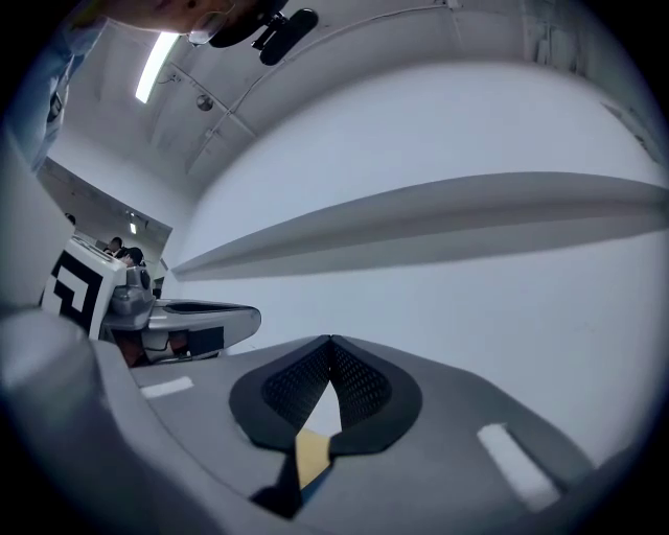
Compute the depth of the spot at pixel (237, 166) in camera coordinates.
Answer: approximately 1398 mm
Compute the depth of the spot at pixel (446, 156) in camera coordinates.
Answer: approximately 357 mm
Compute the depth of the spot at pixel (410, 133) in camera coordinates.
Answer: approximately 451 mm
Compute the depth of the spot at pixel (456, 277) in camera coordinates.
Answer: approximately 399 mm
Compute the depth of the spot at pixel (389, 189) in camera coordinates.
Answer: approximately 410 mm
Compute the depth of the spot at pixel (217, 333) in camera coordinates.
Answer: approximately 102 mm
